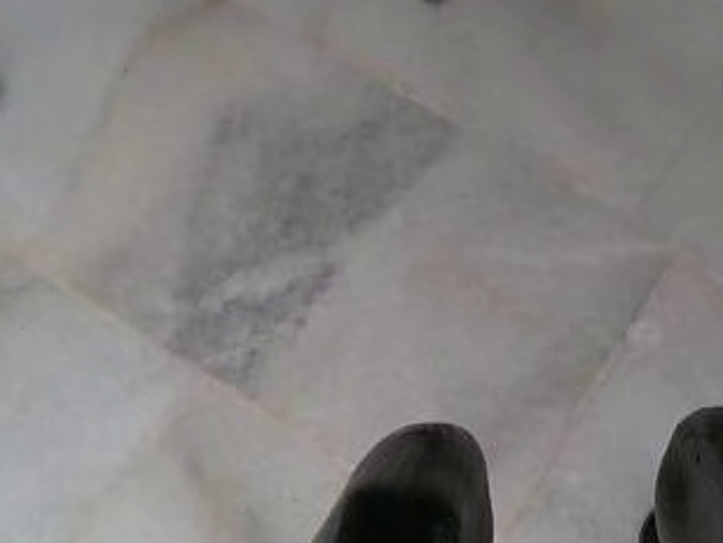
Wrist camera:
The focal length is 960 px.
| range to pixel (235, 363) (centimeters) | 72.5 |
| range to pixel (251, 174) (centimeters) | 75.0 |
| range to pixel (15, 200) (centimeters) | 80.5 |
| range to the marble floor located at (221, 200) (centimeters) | 75.3 |
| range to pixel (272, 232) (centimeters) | 73.6 |
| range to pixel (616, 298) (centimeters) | 65.3 |
